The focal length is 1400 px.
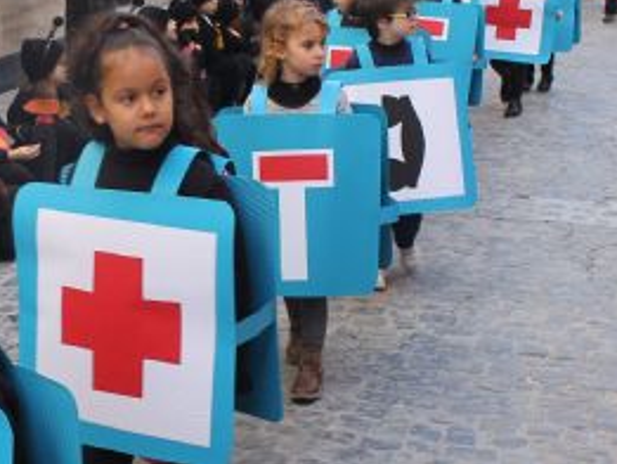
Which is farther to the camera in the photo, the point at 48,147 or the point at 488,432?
the point at 48,147

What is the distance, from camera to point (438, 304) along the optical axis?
594 centimetres

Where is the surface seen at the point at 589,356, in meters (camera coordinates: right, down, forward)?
(1.03, 0.46, 5.33)

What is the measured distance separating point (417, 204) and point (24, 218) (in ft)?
9.18

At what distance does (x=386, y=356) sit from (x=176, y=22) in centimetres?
362

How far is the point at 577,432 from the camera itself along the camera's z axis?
4.62 metres

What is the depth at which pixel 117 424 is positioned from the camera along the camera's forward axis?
3.19m

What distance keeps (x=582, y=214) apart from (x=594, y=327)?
1.83 meters

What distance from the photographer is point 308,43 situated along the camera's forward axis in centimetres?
466

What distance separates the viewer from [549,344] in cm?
545

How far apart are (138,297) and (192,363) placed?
193mm

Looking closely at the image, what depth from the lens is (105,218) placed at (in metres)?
3.12

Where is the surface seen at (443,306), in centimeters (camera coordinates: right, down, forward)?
(55, 31, 591)

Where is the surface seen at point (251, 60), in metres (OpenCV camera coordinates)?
(-0.35, -1.05, 8.62)

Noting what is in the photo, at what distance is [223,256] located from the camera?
3.07 m

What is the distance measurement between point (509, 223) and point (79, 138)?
2209 millimetres

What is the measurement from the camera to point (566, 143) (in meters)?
9.17

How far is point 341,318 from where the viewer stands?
5781mm

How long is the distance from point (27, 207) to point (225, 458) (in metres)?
0.74
